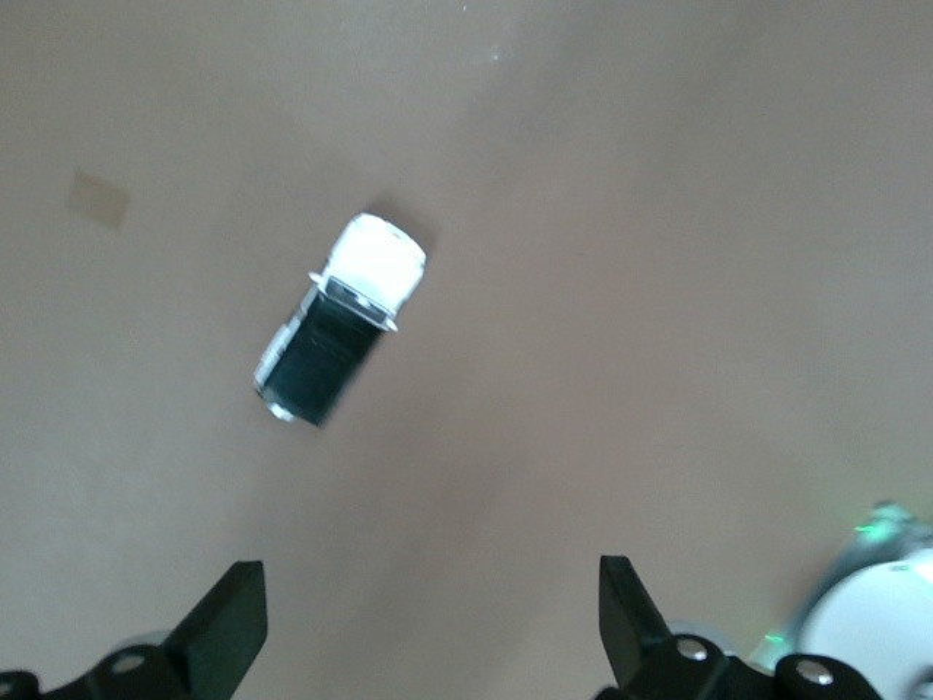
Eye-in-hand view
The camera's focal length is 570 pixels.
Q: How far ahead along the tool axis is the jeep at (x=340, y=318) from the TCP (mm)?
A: Looks like 173 millimetres.
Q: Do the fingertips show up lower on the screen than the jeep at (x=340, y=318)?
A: Yes.
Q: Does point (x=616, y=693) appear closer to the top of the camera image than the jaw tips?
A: No.
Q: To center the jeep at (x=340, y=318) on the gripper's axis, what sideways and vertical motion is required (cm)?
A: Shift 6.6 centimetres left and 6.9 centimetres up.
